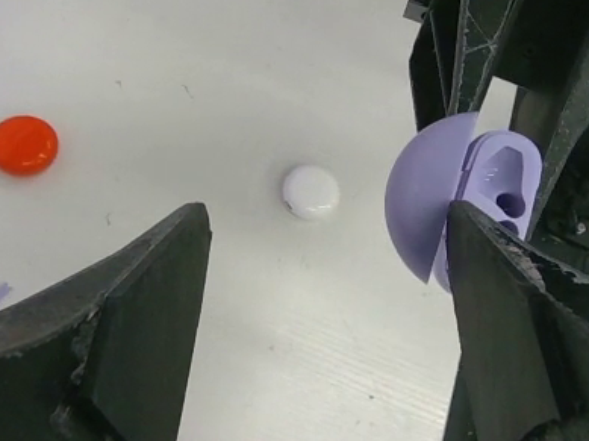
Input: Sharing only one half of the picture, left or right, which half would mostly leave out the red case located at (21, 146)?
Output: Right.
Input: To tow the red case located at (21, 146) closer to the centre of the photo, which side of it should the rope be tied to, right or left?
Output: Right.
